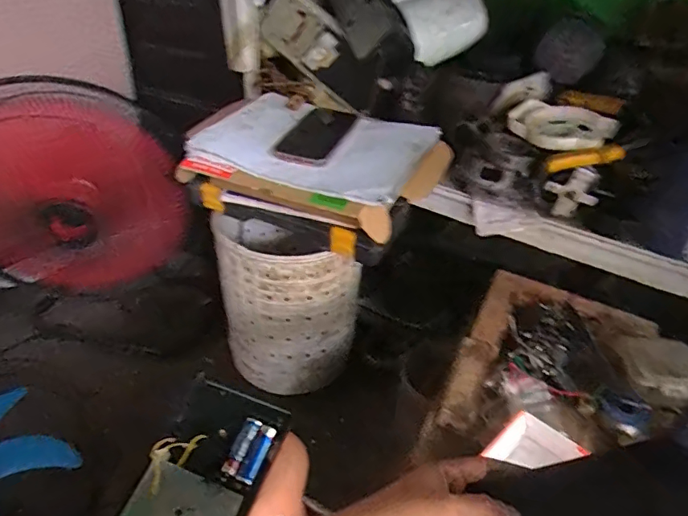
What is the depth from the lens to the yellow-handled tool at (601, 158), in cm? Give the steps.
Edges: (543, 164), (646, 144)
True size across the view: about 15.6 cm
Size in the image = sqrt((646 - 543)^2 + (164 - 144)^2) = 105 px
Focal length: about 500 px
Distance = focal length * true size / size in the image = 500 * 15.6 / 105 = 74.3 cm
